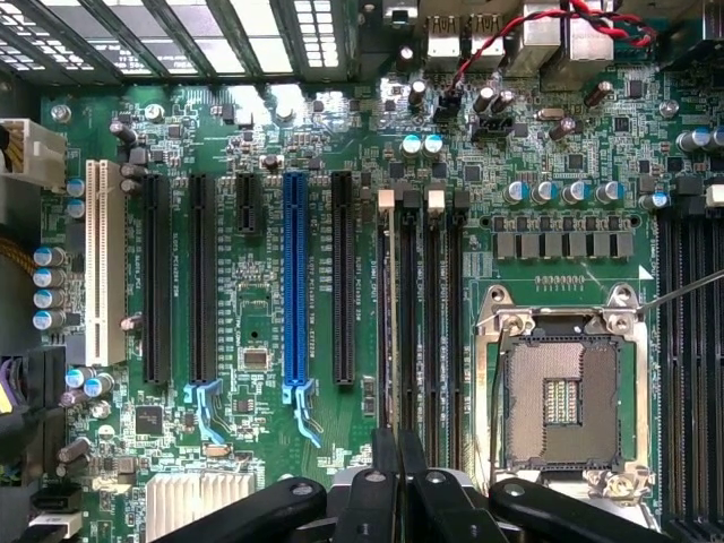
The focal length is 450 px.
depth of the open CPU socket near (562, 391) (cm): 19
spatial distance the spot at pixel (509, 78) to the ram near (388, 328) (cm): 12
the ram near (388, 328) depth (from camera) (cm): 20
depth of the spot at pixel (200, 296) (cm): 19
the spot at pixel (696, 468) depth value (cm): 19
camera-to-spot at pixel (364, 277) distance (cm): 20
